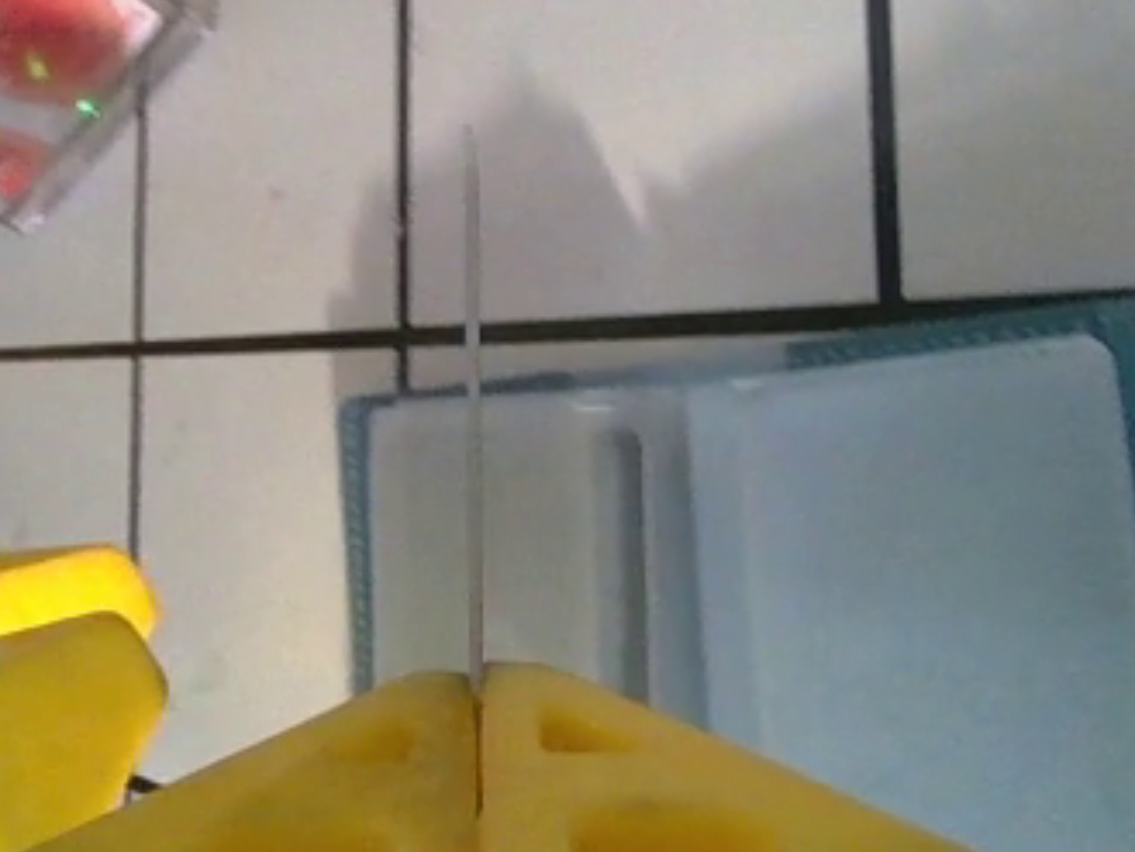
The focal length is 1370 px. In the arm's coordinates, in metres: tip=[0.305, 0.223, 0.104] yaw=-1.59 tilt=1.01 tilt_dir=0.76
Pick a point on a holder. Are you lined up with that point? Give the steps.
Holder: at (929, 577)
Going straight down, the gripper lands at: (1069, 639)
Offset right in the picture ≈ -0.017 m
Offset up in the picture ≈ 0.007 m
Picture right, in the arm's axes = (cos(yaw), sin(yaw)) = (cos(-1.59), sin(-1.59)) = (-0.019, -1.000)
Picture up, in the arm's axes = (-sin(yaw), cos(yaw)) = (1.000, -0.019)
Move = offset right × picture right + offset up × picture up = -0.017 × (-0.019, -1.000) + 0.007 × (1.000, -0.019) = (0.007, 0.017) m
Goal = tip + move = (0.305, 0.223) + (0.007, 0.017) = (0.312, 0.240) m
Length of the move = √(0.007² + 0.017²) = 0.018 m
Lined up (within 0.02 m)? 0.018 < 0.02, so yes
